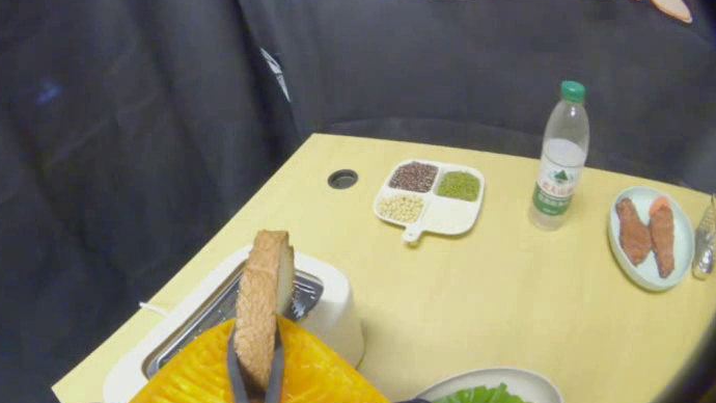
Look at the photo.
how far away is the toaster seen at (x=334, y=313) from the spot at (x=367, y=267)
No need to be exact. Answer: 23 centimetres
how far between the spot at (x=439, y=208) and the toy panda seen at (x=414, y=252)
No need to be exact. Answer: not found
What's the z-distance of the bread slice from the camera? No need to be exact. Answer: 12 centimetres
Locate the worktop with one point. Answer: (x=500, y=302)
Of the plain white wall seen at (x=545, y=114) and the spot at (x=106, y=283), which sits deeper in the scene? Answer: plain white wall not found
Now find how far the spot at (x=328, y=157) is from the spot at (x=334, y=256). No need to be exact. Answer: 28 centimetres
